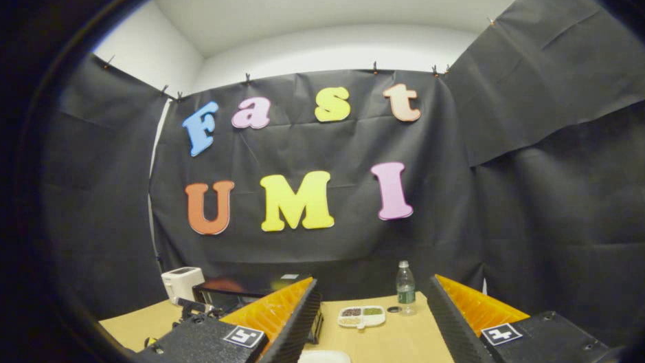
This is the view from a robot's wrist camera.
the small divided dish at pixel (x=362, y=315) depth value (centimeters)	61.0
the oven at pixel (x=225, y=294) depth estimate (centimeters)	53.6
larger camera distance the spot at (x=359, y=339) or the spot at (x=492, y=124)	spot at (x=492, y=124)
est. distance the spot at (x=286, y=190) to the small divided dish at pixel (x=362, y=315) (centimeters)	73.1
the spot at (x=286, y=190) depth from viewpoint (centimeters)	109.7
